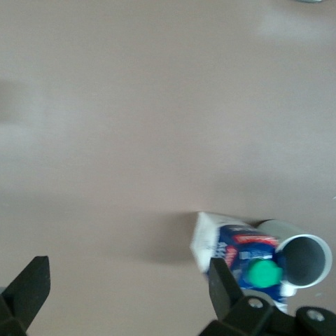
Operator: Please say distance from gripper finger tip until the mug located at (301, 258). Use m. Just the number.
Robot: 0.41
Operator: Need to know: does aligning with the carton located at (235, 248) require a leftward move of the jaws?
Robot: no
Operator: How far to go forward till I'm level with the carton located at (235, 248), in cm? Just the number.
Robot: 16
